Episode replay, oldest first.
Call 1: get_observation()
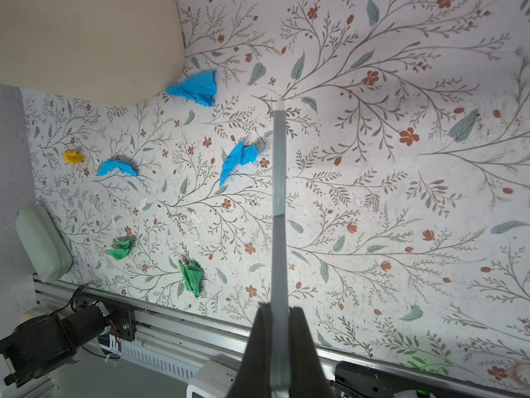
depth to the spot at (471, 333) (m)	0.227
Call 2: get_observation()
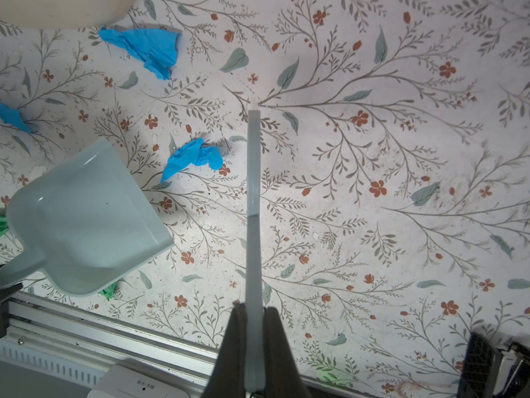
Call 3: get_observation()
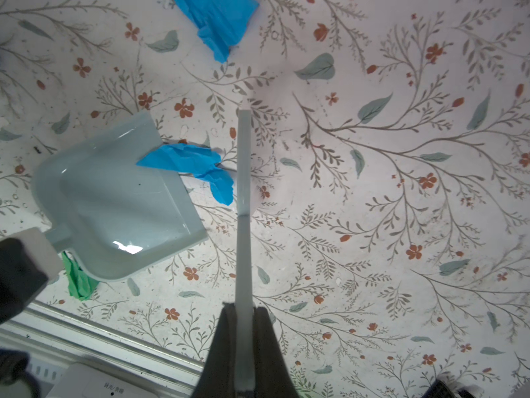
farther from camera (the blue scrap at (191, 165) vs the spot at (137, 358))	spot at (137, 358)
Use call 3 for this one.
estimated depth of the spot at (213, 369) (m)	0.063
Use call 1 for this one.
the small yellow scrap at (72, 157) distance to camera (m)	0.505
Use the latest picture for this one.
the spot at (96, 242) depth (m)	0.223
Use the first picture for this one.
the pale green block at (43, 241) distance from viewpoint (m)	0.553
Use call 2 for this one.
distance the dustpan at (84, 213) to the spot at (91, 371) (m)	0.281
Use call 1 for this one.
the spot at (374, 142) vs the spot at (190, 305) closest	spot at (374, 142)
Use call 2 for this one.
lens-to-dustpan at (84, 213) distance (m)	0.237
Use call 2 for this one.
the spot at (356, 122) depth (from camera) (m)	0.246
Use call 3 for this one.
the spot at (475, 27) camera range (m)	0.194
